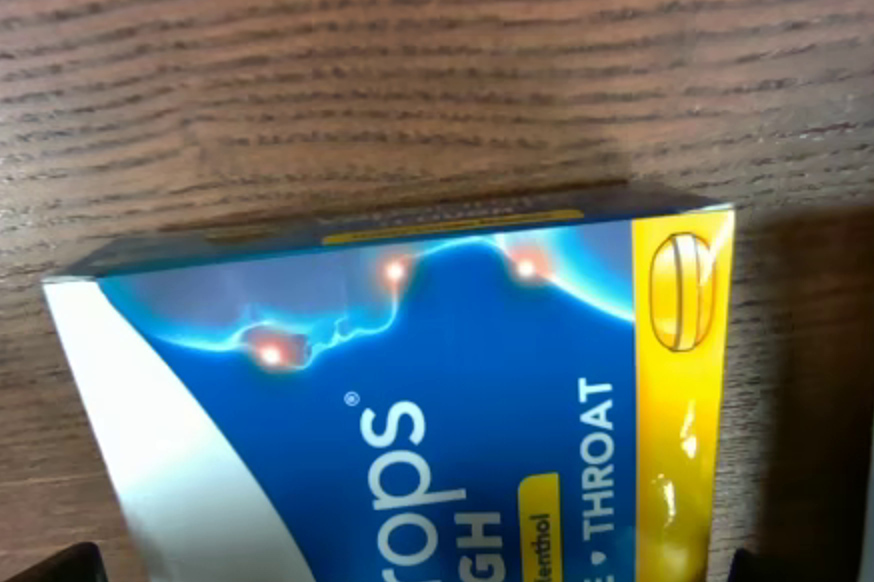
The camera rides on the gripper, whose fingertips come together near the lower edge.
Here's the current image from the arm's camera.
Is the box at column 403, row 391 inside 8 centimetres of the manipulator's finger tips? Yes
